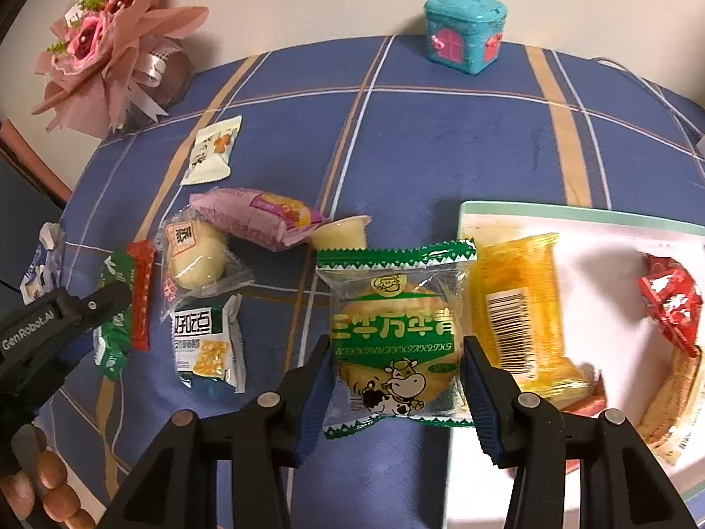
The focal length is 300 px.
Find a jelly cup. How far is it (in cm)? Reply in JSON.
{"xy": [340, 233], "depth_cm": 18.5}
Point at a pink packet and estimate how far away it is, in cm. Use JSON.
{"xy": [252, 219], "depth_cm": 18.4}
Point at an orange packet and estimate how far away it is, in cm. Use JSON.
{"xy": [527, 310], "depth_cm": 14.1}
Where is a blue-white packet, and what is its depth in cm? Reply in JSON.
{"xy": [208, 339], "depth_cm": 17.5}
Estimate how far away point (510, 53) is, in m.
0.310
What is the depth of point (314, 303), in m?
0.205
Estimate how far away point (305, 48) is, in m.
0.355
